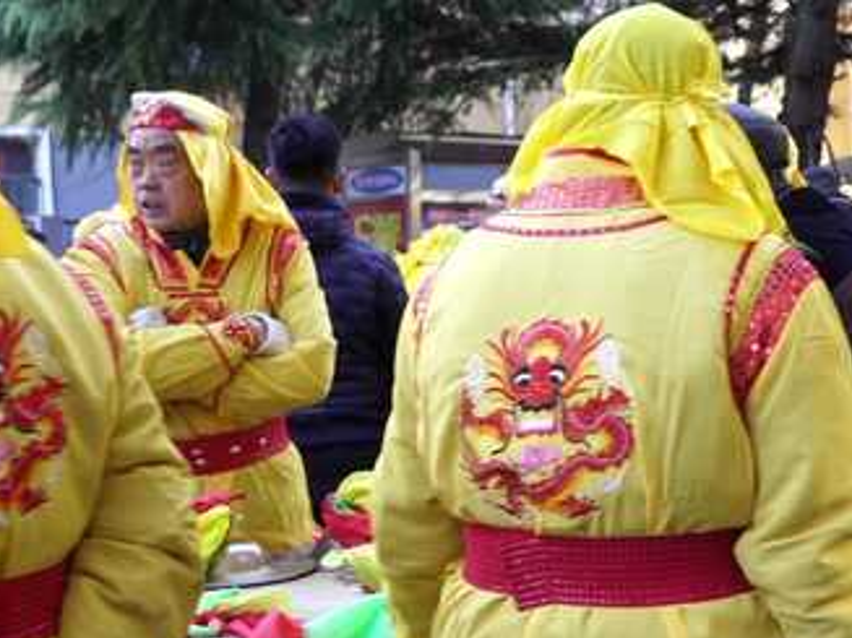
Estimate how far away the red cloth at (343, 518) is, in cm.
380.3
